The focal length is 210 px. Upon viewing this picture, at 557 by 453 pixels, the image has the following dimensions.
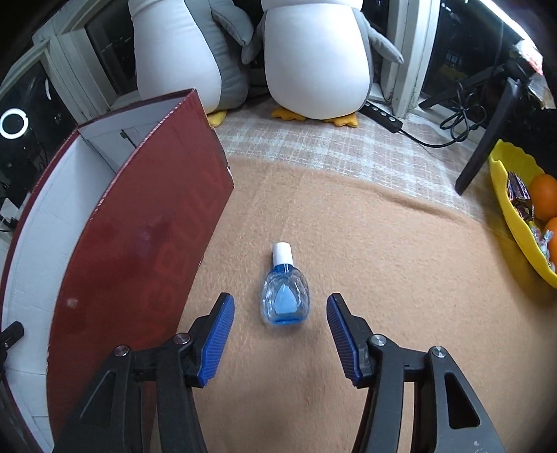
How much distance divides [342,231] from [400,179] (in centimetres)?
9.2

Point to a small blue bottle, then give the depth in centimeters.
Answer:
[285, 296], 13.4 centimeters

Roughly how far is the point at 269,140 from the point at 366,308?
0.194m

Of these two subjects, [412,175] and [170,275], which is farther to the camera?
[412,175]

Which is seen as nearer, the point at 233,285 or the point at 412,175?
the point at 233,285

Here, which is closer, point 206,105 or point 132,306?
point 132,306

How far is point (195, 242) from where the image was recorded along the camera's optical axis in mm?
149

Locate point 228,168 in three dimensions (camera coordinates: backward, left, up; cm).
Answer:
(-17.2, 4.3, 6.2)

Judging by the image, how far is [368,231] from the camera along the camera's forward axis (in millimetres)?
163

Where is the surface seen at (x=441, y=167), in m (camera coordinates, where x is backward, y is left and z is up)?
(-0.189, -0.192, 0.089)

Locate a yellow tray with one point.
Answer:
(515, 216)

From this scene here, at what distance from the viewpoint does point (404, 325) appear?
129mm

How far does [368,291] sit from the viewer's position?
0.144 meters

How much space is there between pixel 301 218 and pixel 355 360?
0.123 m

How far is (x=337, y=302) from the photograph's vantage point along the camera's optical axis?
0.106m

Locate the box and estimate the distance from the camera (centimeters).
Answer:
(139, 244), 9.4 centimeters

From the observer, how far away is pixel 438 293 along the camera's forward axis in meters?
0.134

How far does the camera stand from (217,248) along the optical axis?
168 mm

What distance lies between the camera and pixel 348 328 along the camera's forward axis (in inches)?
3.34

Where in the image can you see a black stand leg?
[487, 139]

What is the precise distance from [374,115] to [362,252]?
0.643 ft
